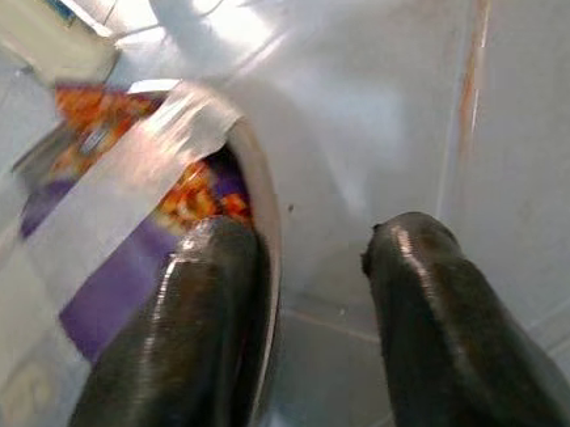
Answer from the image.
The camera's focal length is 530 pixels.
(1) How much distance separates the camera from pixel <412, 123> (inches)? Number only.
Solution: 4.9
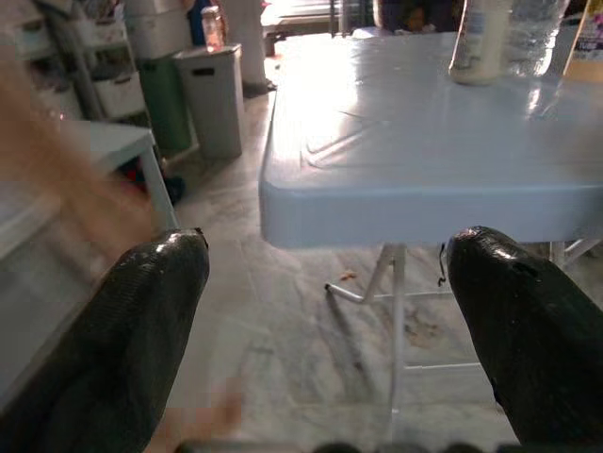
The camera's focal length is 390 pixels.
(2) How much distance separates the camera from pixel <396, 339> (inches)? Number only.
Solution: 30.2
